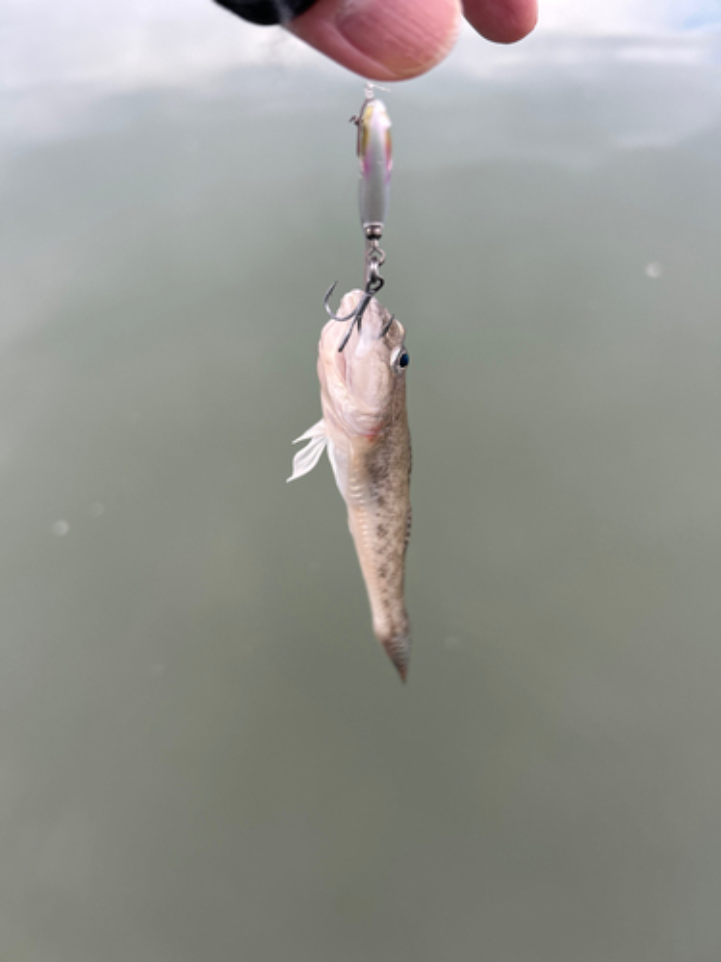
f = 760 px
1. Compute the depth of the treble hook in camera coordinates.
18.9 cm
2. How far away does the spot at pixel (352, 20) sit from the point where this was shot?
13.7 cm
3. Let me know the depth of the spot at pixel (377, 530).
25.2 cm
4. How far into the scene is the spot at pixel (331, 383), counting from the camera?
22.6 cm
5. Measure how far the treble hook at (356, 310) and the spot at pixel (373, 204) are from each other.
4.0 cm
6. How far away does the spot at pixel (373, 204) sit from the point where this was shot?
15.1 cm
7. So how far is the spot at pixel (377, 530) from the spot at pixel (352, 20)?
15.1 cm
